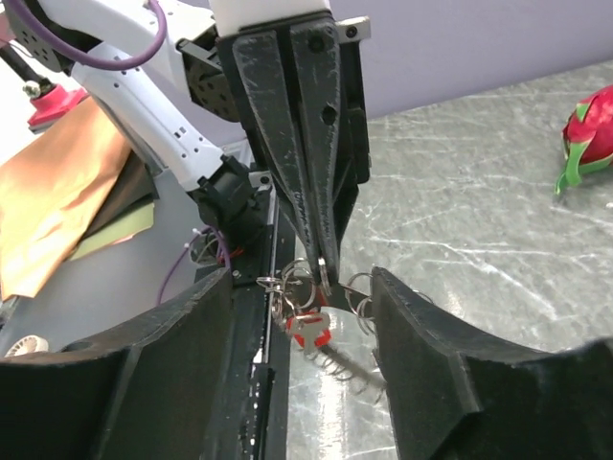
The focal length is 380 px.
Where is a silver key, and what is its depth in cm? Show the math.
Pixel: (309, 326)
Opposite edges: (292, 320), (319, 335)
Apparent size = √((319 − 292)² + (335 − 320)²) = 31 px
True size ≈ 1.7 cm
Distance = focal length × true size ÷ apparent size = 380 × 1.7 ÷ 31 = 20.8 cm
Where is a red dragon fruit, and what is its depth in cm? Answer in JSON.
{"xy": [588, 129], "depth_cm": 48.4}
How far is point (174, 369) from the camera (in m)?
0.086
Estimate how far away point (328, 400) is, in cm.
42.4
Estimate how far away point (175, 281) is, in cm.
60.9
